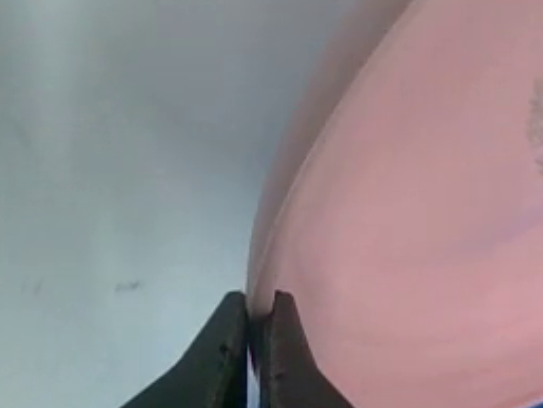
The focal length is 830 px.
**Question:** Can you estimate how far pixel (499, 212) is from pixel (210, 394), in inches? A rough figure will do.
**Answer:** 4 in

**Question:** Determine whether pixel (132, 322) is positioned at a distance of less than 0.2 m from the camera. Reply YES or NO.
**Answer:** NO

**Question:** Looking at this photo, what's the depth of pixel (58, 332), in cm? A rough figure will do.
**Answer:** 34 cm

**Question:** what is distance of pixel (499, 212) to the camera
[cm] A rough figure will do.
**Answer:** 18 cm

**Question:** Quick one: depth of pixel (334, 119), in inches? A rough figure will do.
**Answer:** 4 in

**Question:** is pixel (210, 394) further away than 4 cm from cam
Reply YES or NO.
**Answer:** YES

